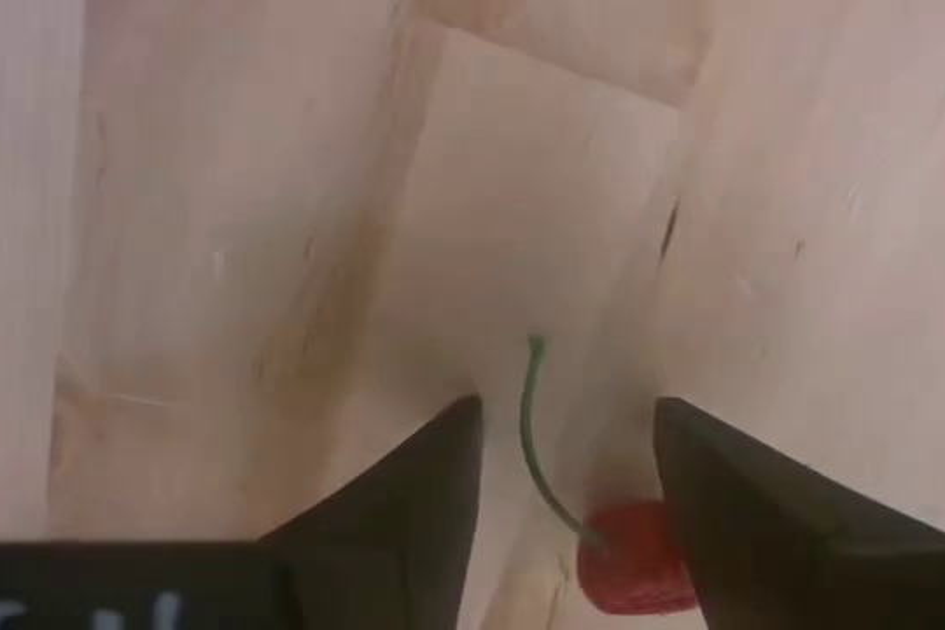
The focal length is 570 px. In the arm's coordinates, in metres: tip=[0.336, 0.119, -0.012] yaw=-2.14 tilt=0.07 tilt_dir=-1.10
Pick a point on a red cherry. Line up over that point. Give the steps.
Red cherry: pixel (634, 559)
Spot straight below the gripper: (577, 412)
Offset right in the image ~ 0.009 m
Offset up in the image ~ -0.024 m
Image right, in the arm's axes = (cos(yaw), sin(yaw)) = (cos(-2.14), sin(-2.14)) = (-0.539, -0.842)
Image up, in the arm's axes = (-sin(yaw), cos(yaw)) = (0.842, -0.539)
Move = offset right * image right + offset up * image up = 0.009 * (-0.539, -0.842) + (-0.024) * (0.842, -0.539) = (-0.025, 0.005) m
Goal = tip + move = (0.336, 0.119) + (-0.025, 0.005) = (0.311, 0.124) m
Distance to move = sqrt((-0.025)**2 + 0.005**2) = 0.025 m
Lined up already (within 0.02 m)? 0.025 >= 0.02, so no
